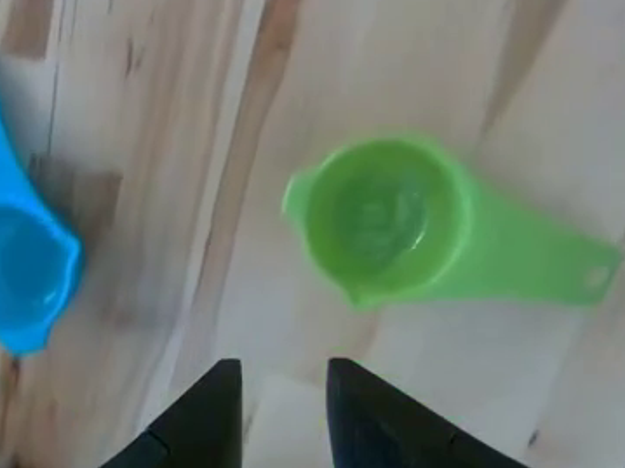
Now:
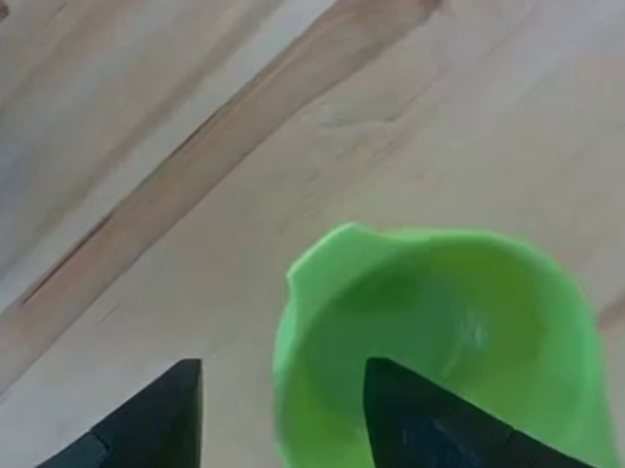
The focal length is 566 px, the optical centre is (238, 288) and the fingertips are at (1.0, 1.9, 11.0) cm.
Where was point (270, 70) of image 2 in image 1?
[239, 117]
